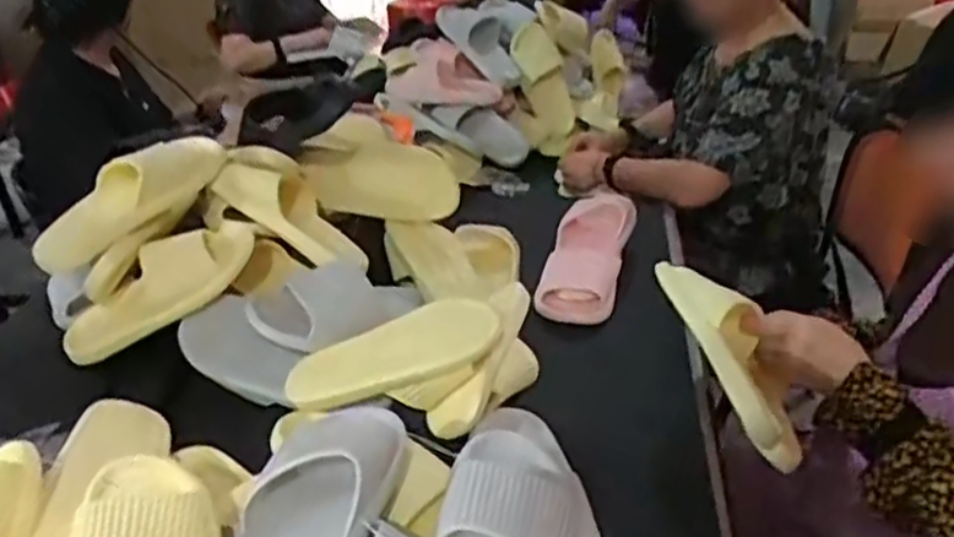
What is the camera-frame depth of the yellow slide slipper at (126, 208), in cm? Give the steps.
Edges: (33, 257), (217, 143)
True size across the view ≈ 27.9 cm
Size in pixels = √((217 - 33)² + (257 - 143)²) = 216 px
Focal length ≈ 830 px
Distance from the camera = focal length × true size / size in pixels = 830 × 27.9 / 216 = 107.2 cm
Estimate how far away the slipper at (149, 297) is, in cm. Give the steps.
Edges: (63, 336), (254, 234)
True size across the view ≈ 27.0 cm
Size in pixels = √((254 - 63)² + (336 - 234)²) = 217 px
Distance from the camera = focal length × true size / size in pixels = 830 × 27.0 / 217 = 103.3 cm
